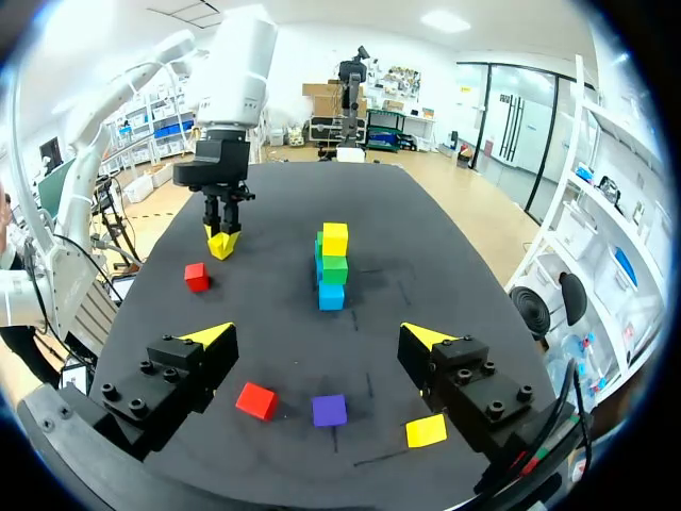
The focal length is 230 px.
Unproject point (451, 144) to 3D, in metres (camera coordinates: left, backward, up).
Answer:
(-2.671, -3.912, 2.241)

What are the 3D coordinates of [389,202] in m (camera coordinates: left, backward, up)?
(-0.155, -0.532, 0.113)

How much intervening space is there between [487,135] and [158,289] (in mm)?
4728

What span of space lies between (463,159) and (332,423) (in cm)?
445.9

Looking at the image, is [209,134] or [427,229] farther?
[427,229]

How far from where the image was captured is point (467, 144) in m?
3.53

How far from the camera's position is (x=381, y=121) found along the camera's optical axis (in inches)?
143.70

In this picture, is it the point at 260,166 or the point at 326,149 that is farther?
the point at 326,149

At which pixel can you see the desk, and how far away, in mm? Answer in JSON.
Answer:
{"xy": [278, 320], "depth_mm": 276}

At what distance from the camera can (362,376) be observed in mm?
222

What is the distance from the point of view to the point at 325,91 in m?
3.16

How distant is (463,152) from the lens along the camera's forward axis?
335.9 cm

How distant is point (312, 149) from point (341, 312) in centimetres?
373.8

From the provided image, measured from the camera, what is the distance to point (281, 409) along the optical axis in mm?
188

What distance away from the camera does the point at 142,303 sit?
0.27 meters

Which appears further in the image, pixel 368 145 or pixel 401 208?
pixel 368 145

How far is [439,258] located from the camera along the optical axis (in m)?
0.38

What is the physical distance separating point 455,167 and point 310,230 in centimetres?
399.8
